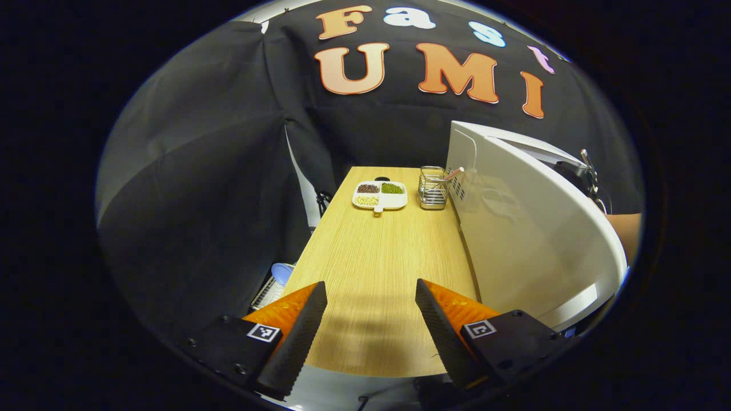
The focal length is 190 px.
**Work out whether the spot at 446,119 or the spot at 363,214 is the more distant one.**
The spot at 446,119.

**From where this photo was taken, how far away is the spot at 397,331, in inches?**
8.6 inches.

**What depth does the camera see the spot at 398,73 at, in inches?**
20.8 inches.

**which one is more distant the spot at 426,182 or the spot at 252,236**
The spot at 252,236.

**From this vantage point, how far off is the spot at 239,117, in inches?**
17.5 inches.

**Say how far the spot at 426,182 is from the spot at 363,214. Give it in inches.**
8.0 inches.

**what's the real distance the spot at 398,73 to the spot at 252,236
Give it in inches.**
38.3 inches.

